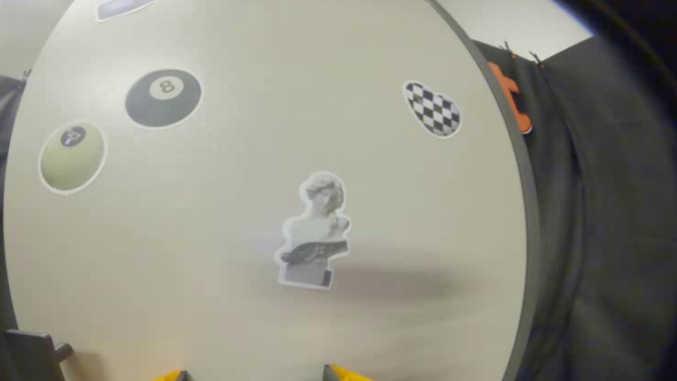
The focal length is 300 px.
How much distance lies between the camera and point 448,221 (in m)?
0.170

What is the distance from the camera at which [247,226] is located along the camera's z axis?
130mm

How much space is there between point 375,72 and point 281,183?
112 mm

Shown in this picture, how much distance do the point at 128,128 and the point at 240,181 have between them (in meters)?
0.069

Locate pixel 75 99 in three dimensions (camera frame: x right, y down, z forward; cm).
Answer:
(-14.0, -7.5, 11.7)

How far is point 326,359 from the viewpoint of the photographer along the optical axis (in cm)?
12.5

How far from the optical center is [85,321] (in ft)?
0.294

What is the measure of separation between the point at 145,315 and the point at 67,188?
8.6cm

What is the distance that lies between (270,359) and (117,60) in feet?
0.713

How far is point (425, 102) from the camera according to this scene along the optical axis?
19.1 cm

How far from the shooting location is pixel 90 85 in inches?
4.79

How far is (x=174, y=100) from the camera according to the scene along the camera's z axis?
0.136 m

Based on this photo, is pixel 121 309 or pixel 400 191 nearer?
pixel 121 309

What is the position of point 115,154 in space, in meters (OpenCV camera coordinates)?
(-0.106, -0.028, 0.118)

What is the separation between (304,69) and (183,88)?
0.070 m

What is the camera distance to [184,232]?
0.120m

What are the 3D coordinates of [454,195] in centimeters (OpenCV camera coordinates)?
(7.3, -0.1, 17.7)

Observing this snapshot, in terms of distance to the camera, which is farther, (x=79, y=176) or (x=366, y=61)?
(x=366, y=61)

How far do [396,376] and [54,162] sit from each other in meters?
0.236

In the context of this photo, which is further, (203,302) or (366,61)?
(366,61)

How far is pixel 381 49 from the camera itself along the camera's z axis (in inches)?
7.66
